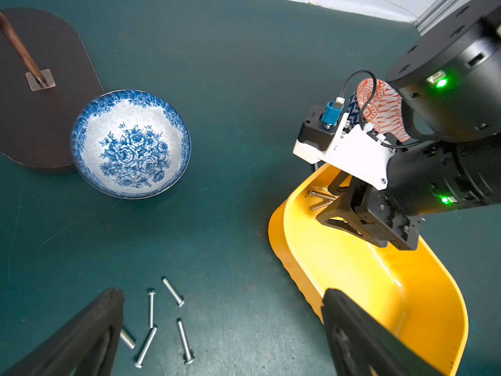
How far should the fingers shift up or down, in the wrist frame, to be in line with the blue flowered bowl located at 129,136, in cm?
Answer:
up by 1.8 cm
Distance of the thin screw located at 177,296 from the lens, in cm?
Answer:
22.9 cm
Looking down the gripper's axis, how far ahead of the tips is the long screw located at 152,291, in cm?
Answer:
9.0 cm
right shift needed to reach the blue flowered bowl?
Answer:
no
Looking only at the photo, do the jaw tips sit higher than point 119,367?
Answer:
yes
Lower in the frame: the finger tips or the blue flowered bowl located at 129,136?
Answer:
the finger tips
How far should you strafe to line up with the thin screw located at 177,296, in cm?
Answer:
left by 5.0 cm
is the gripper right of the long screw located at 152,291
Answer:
yes
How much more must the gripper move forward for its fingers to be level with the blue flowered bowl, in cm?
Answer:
19.2 cm
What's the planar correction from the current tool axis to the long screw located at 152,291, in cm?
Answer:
left by 7.6 cm; down by 11.2 cm
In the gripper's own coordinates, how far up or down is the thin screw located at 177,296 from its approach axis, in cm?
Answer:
down by 12.0 cm
